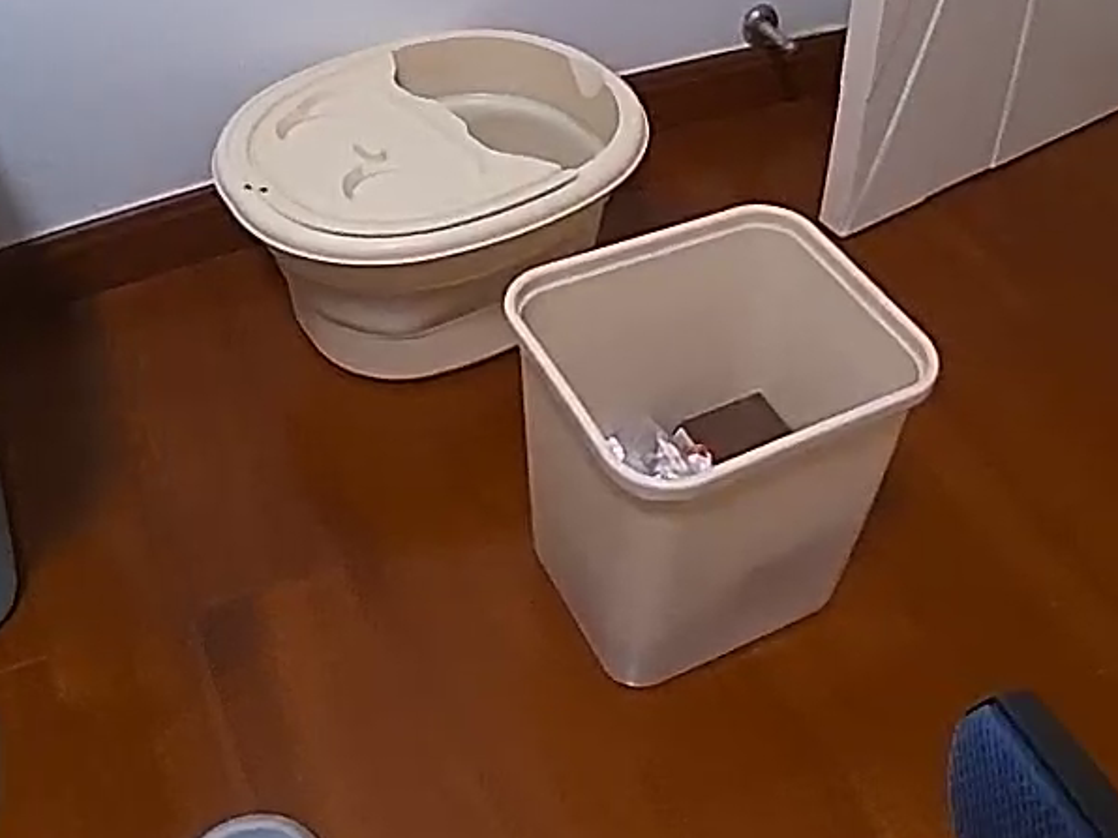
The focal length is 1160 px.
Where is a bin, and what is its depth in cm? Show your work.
Pixel: (728, 304)
Endpoints: (669, 230), (788, 623)
Apparent size = √((788 − 669)² + (623 − 230)²) = 411 px
Actual size ≈ 30.2 cm
Distance from the camera = focal length × actual size ÷ apparent size = 1160 × 30.2 ÷ 411 = 85.2 cm
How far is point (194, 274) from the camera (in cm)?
118.6
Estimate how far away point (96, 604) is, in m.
0.897
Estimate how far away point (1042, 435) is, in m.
0.972
